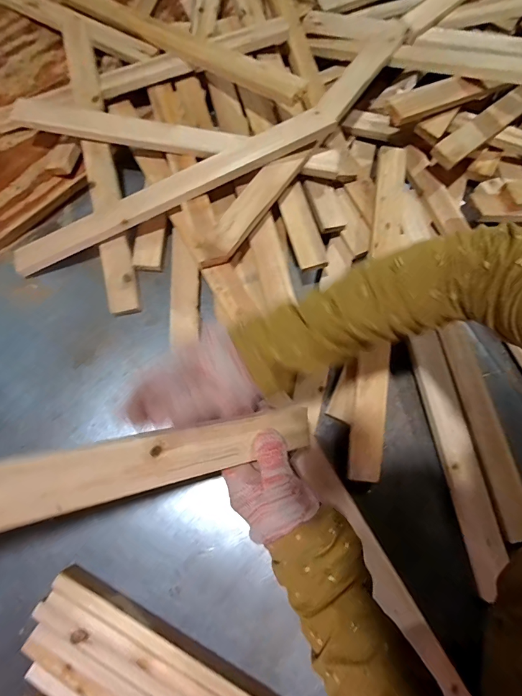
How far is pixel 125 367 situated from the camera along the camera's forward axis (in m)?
0.513

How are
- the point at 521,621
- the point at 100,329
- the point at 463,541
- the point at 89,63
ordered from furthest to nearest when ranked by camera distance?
1. the point at 89,63
2. the point at 100,329
3. the point at 463,541
4. the point at 521,621

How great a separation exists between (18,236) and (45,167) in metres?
0.119

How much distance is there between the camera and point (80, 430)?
0.489 metres

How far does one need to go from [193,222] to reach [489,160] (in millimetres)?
489

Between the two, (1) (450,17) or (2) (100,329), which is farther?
(1) (450,17)

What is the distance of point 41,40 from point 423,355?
2.877ft

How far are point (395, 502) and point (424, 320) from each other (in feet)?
0.925

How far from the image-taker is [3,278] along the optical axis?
1.769ft

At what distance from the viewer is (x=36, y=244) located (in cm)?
51.4

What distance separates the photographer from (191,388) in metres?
0.277

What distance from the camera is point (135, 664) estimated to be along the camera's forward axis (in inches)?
14.79

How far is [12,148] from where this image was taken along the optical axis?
0.585 metres

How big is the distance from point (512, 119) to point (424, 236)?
0.244m

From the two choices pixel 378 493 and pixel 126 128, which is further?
pixel 126 128

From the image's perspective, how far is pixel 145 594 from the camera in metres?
0.429

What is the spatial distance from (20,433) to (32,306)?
18.6 centimetres

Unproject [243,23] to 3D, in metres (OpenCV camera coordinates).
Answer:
(-0.029, -0.545, 0.608)

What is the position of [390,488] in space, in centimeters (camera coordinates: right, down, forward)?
(17.0, 18.4, 47.3)

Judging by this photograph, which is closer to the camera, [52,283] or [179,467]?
[179,467]

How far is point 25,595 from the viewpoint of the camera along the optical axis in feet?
1.394

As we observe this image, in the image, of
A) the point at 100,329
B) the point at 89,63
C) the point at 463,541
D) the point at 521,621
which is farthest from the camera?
the point at 89,63

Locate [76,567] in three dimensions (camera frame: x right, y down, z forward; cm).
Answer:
(-21.9, 26.1, 42.9)
